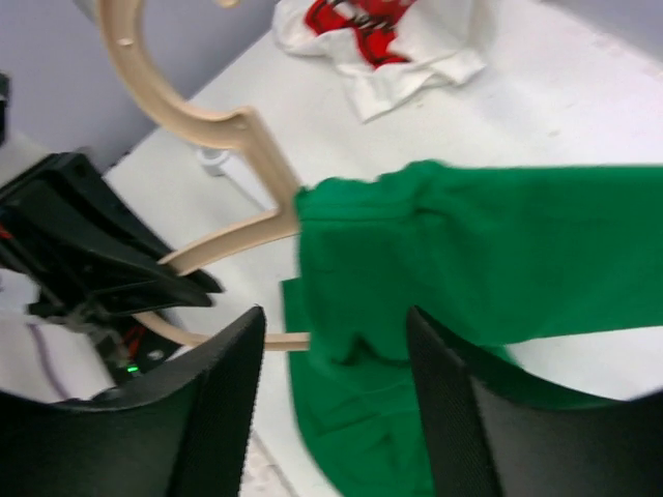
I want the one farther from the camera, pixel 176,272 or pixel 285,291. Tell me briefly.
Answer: Pixel 285,291, by depth.
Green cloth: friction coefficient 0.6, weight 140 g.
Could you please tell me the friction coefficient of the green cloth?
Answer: It is 0.6.
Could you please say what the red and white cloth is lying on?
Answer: On a white surface.
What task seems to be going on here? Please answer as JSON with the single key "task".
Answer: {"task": "putting a green garment on a hanger"}
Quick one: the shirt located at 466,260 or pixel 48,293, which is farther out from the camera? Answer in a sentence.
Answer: Pixel 48,293 is the more distant one.
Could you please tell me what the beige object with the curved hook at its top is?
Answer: It is a clothes hanger.
